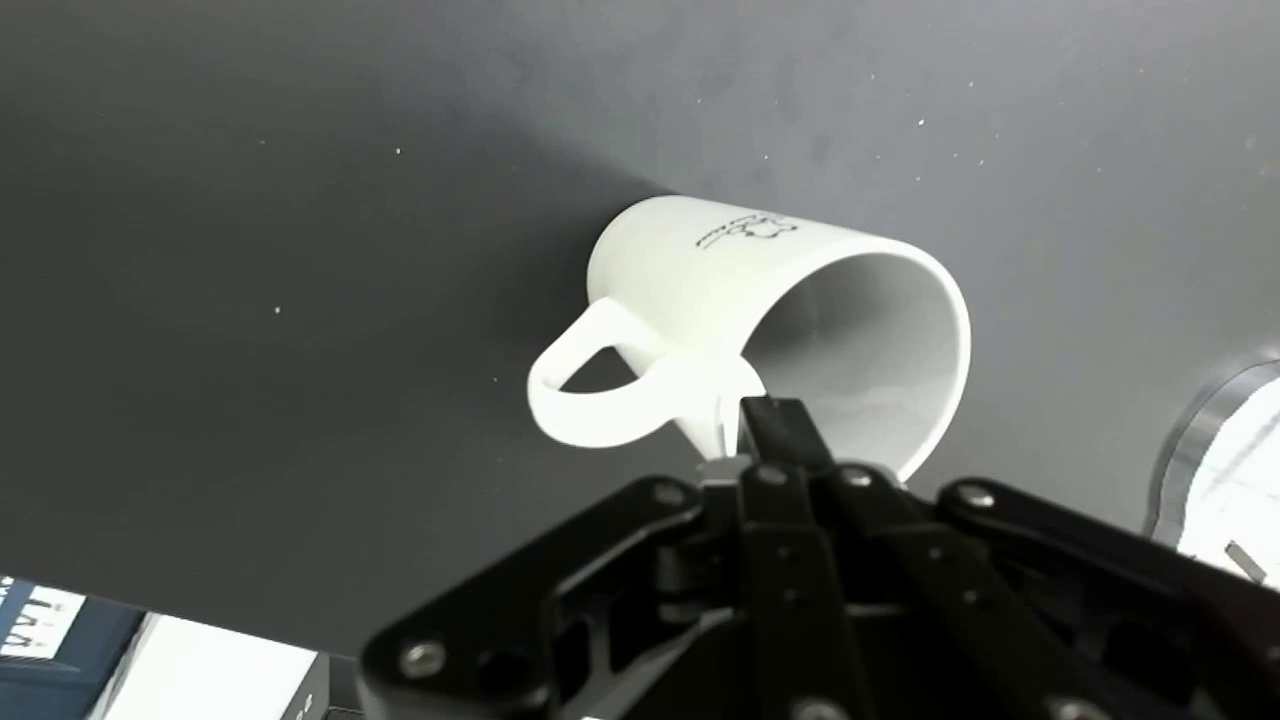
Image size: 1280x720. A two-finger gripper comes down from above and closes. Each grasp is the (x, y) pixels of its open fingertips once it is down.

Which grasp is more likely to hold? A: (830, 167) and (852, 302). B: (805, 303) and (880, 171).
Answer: B

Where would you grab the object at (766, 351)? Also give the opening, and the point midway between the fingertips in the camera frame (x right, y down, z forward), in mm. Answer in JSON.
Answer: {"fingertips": [[811, 457], [850, 196]], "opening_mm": 86, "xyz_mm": [58, -9, 230]}

